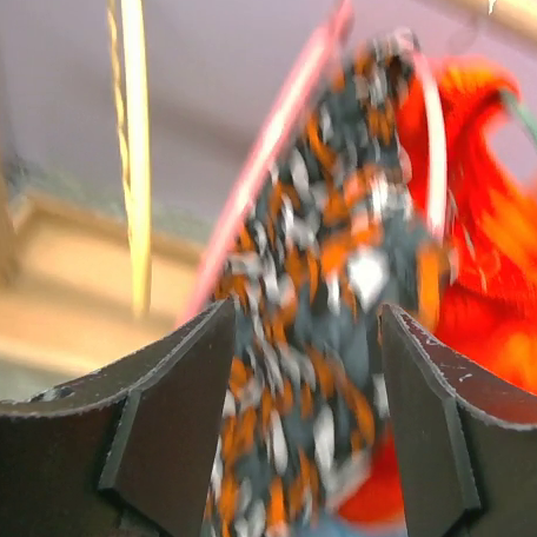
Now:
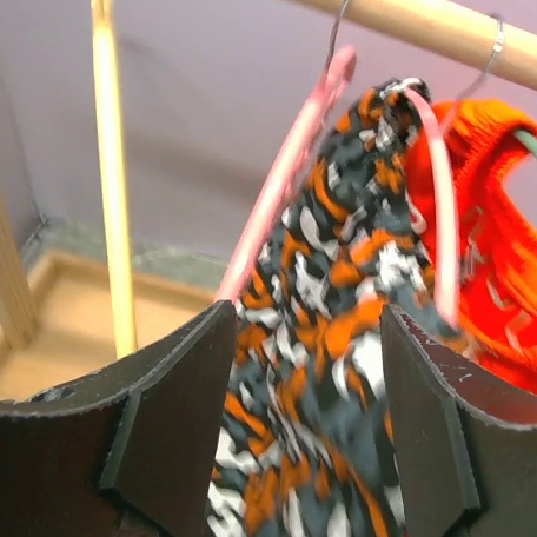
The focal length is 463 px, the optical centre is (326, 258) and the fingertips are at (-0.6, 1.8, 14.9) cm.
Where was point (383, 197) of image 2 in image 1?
[374, 144]
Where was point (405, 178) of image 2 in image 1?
[396, 126]
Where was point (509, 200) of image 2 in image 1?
[488, 152]
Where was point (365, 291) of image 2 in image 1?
[357, 224]
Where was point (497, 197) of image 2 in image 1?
[478, 150]
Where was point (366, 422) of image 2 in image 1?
[356, 331]
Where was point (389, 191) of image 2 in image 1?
[380, 138]
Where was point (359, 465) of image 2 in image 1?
[348, 366]
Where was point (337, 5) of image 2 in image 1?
out of view
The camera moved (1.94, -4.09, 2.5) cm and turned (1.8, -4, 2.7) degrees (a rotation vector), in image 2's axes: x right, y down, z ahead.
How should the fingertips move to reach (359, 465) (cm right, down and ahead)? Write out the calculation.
In image 1: (348, 366)
Lens distortion: small
Corrected for the turn = (348, 366) rotated by (-1.8, 4, -2.7) degrees = (386, 380)
Parallax in y = 380 - 465 = -85 px
Pixels from centre = 380 - 258 = 122 px
Depth = (focal length * move down - pixels from centre * move ahead) / parallax = (463 * (-4.09) - 122 * 2.5) / (-85) = (-1893.67 - 305) / (-85) = -2198.67 / (-85) = 25.9 cm
Right of the camera = (x - centre x) * depth / focal length = (359 - 326) * 25.9 / 463 = 1.8 cm
Down from the camera = (y - centre y) * depth / focal length = (465 - 258) * 25.9 / 463 = 11.6 cm
Offset = (right, down, depth) - fingertips = (1.8, 11.6, 25.9) - (-0.6, 1.8, 14.9) = (2.4, 9.8, 11.0) cm
Between the fingers? no
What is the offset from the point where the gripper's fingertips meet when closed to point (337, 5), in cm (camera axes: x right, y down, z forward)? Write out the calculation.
In image 1: out of view, so can't triangulate
Depth by eye ~ 25.9 cm
Right of the camera = (x - centre x) * depth / focal length = (337 - 326) * 25.9 / 463 = 0.6 cm
Down from the camera = (y - centre y) * depth / focal length = (5 - 258) * 25.9 / 463 = -14.2 cm
Offset = (right, down, depth) - fingertips = (0.6, -14.2, 25.9) - (-0.6, 1.8, 14.9) = (1.2, -16.0, 11.0) cm
Between the fingers? no
